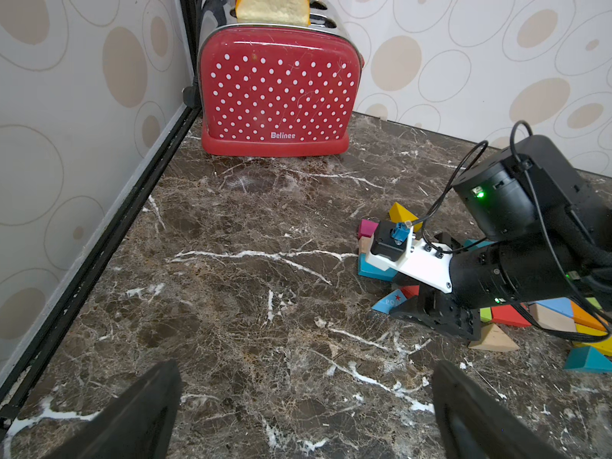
The depth of the spot at pixel (102, 377) is 28 centimeters.
Of the spot at pixel (419, 412) and the spot at pixel (203, 25), the one in front from the camera's view is the spot at pixel (419, 412).
Measured from the camera, the spot at pixel (287, 99) is 40 centimeters away.
The spot at pixel (75, 372) lies at a distance from the spot at pixel (370, 267) of about 38 centimeters.
The spot at pixel (203, 25) and the spot at pixel (477, 215) are 44 centimeters apart.
